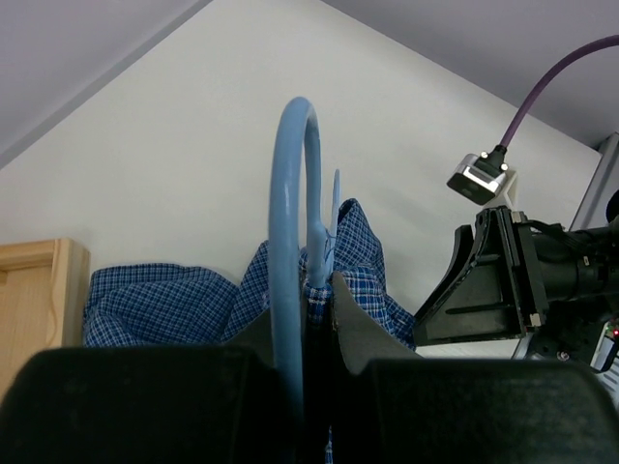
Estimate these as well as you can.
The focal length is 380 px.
Prompt: Which is the more distant of point (174, 399) and the hook seen at (291, 185)?
Response: The hook seen at (291, 185)

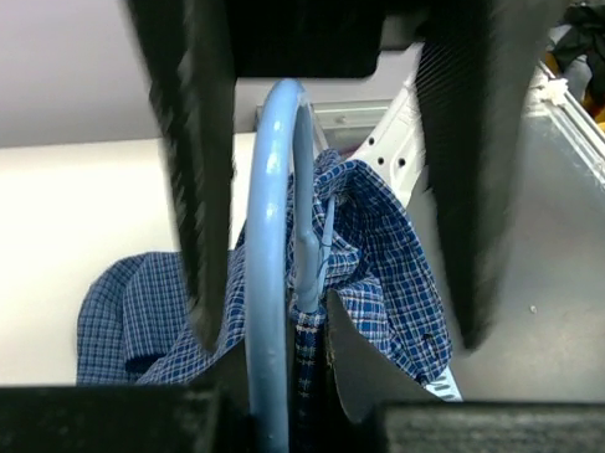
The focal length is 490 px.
Prompt: Which is the more distant of point (137, 225) and point (404, 15)?
Response: Point (137, 225)

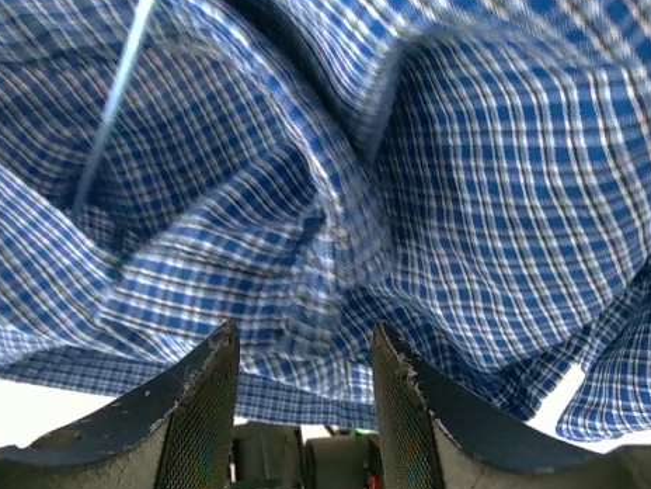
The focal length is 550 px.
Prompt: Which is the more distant of point (250, 257) and point (528, 7)?
Response: Point (250, 257)

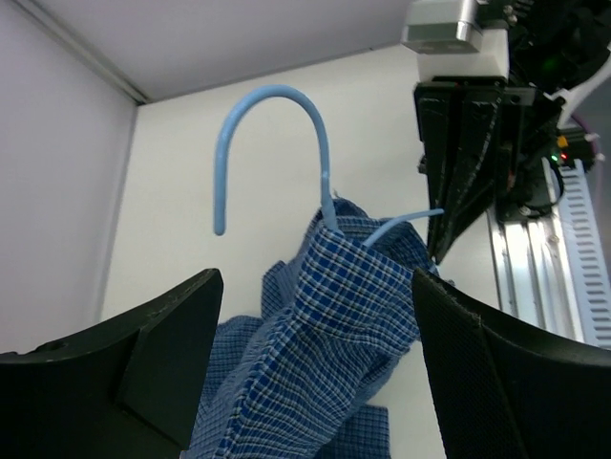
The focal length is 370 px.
Prompt: Which is the more distant of point (434, 140) and point (114, 168)?
Response: Point (114, 168)

